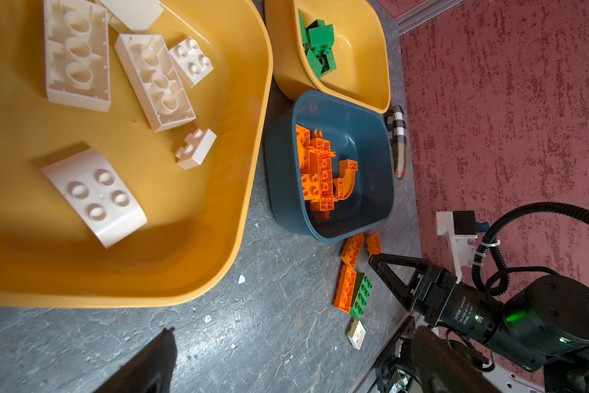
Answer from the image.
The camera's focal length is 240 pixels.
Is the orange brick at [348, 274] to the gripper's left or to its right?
Hmm, right.
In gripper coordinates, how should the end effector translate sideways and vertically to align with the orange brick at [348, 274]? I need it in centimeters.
It's 9.1 centimeters right and 19.3 centimeters down in the gripper's frame.
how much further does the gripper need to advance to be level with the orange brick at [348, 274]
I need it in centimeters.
About 24.7 centimeters, forward only.
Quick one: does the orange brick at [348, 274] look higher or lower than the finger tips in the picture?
In the picture, the orange brick at [348, 274] appears higher than the finger tips.
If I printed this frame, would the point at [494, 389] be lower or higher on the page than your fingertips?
In the frame, the point at [494, 389] appears lower than the fingertips.
